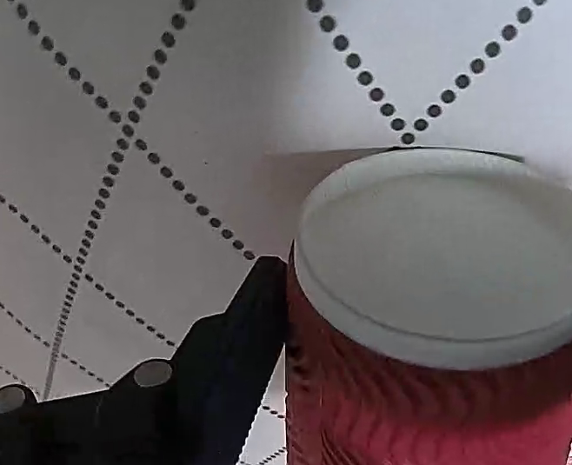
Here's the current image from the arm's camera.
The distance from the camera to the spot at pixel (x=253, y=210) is 13.4 centimetres.
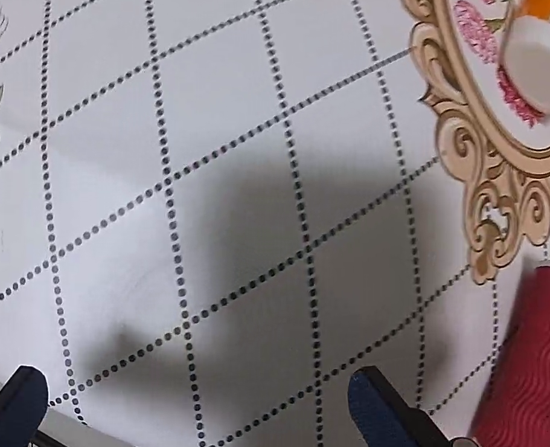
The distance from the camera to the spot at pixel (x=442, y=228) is 17.9 centimetres.
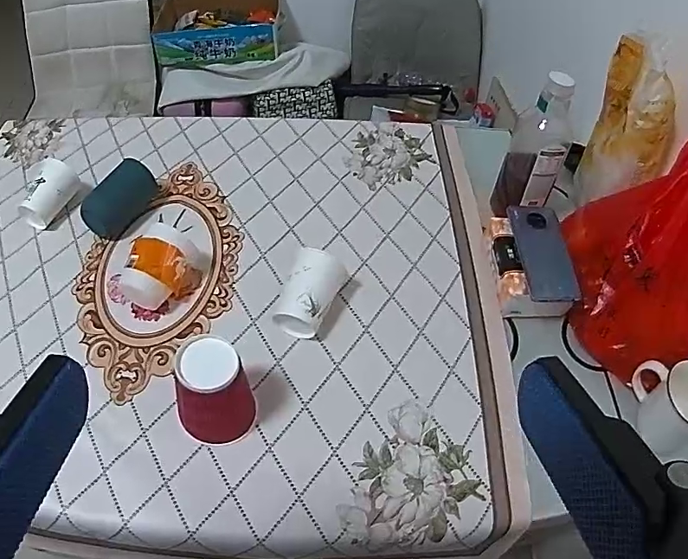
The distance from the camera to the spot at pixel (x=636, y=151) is 63.6 centimetres.
